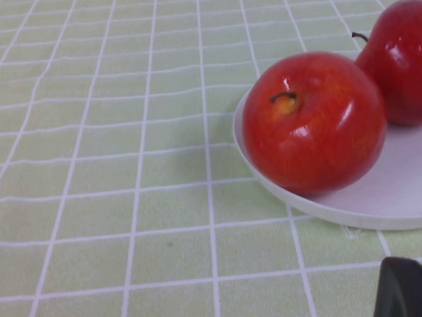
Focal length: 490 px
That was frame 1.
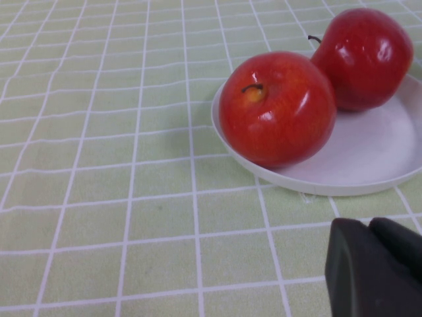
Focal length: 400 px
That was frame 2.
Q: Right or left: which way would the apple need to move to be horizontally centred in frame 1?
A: left
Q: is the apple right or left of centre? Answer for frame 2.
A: right
